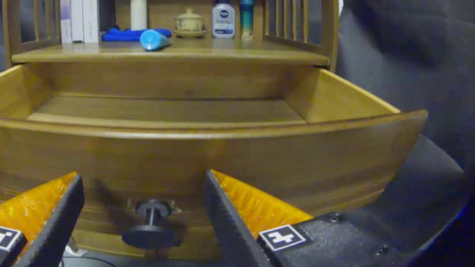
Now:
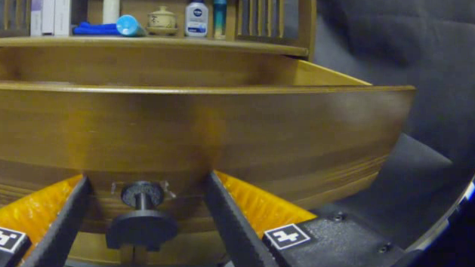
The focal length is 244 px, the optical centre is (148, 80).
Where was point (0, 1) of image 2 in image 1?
[30, 5]
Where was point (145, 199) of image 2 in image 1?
[154, 213]
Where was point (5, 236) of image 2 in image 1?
on the gripper
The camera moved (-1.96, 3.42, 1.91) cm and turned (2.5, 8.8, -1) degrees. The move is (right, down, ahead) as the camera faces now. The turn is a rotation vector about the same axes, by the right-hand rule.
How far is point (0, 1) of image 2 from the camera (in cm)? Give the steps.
Match in image 1: (30, 5)
Lens distortion: too large to triangulate
Estimated depth ≈ 84.9 cm
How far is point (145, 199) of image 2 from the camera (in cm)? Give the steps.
Match in image 1: (154, 213)
Lens distortion: too large to triangulate
Estimated depth ≈ 12.0 cm
